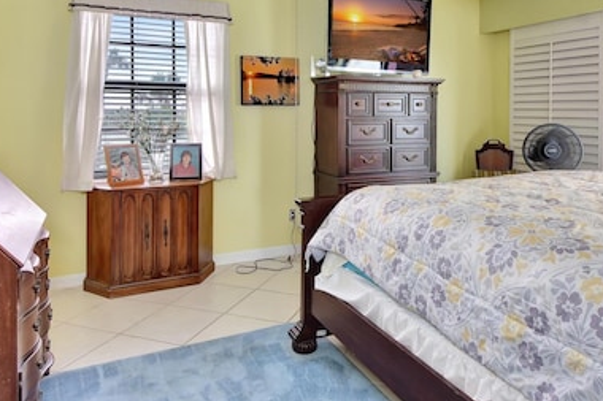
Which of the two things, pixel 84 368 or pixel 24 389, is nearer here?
pixel 24 389

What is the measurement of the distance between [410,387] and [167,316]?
169cm

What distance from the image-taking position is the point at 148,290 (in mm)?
3315

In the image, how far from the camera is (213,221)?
3836 mm

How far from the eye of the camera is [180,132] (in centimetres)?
370

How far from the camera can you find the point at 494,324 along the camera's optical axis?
1333 mm

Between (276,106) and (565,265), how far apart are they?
3.02 metres

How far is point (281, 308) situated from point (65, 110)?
78.4 inches

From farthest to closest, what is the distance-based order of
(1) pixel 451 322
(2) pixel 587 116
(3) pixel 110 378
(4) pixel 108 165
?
1. (2) pixel 587 116
2. (4) pixel 108 165
3. (3) pixel 110 378
4. (1) pixel 451 322

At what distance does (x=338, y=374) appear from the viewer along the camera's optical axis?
2212 millimetres

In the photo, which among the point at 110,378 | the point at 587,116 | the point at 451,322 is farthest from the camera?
the point at 587,116

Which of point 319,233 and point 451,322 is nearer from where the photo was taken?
point 451,322

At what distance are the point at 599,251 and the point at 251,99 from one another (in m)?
3.00

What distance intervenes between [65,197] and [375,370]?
8.33 feet

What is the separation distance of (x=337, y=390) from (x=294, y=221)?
216cm

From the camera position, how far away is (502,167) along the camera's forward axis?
453 cm

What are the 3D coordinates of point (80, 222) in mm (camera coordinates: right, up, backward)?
(-1589, -148, -3442)

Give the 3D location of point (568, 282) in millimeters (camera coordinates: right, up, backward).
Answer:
(647, -196, -1160)

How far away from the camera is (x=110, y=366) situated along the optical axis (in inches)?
91.1

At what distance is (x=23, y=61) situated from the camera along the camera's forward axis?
3171 millimetres

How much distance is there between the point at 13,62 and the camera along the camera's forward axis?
3150 mm

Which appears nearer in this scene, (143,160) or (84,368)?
(84,368)

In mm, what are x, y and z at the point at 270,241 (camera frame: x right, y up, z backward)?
(-263, -338, -4085)
